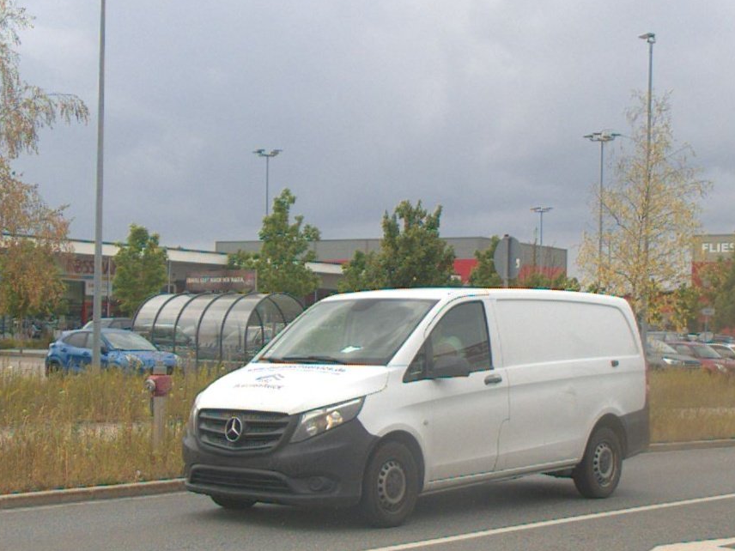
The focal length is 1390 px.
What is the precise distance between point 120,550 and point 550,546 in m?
3.01

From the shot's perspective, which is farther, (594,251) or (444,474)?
(594,251)

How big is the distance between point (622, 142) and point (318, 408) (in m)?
23.8

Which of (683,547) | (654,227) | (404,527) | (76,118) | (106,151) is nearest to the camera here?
(683,547)

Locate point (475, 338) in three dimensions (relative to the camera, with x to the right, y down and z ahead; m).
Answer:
(0.97, 0.54, 12.57)

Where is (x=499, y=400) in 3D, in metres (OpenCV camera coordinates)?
(1.12, 1.02, 11.87)

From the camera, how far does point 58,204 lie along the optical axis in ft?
68.8

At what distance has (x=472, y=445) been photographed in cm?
1164

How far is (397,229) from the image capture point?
3637 cm

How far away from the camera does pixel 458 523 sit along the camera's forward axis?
10888 millimetres

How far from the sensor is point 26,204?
20248mm

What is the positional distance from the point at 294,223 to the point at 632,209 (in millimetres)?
20008

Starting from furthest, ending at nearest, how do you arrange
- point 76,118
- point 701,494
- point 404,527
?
point 76,118
point 701,494
point 404,527

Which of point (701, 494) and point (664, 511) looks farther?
point (701, 494)

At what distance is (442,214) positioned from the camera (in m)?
36.4

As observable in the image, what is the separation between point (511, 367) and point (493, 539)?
2487 millimetres

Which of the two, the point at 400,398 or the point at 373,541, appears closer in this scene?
the point at 373,541

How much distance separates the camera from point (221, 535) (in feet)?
32.9

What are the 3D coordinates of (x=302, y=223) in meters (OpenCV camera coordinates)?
(-2.48, -1.88, 52.98)

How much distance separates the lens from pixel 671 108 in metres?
33.9

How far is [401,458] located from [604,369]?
120 inches

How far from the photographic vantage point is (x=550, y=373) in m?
12.5

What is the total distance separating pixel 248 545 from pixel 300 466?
1242 mm
